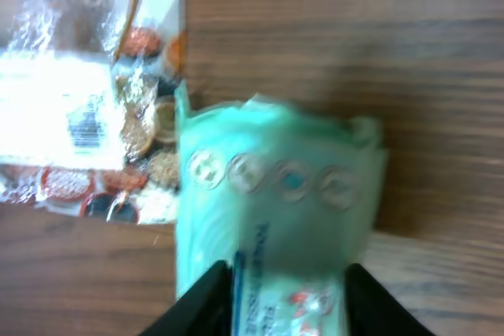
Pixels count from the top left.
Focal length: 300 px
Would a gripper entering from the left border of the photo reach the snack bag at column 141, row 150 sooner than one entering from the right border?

Yes.

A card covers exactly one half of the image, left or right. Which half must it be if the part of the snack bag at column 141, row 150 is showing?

Right.

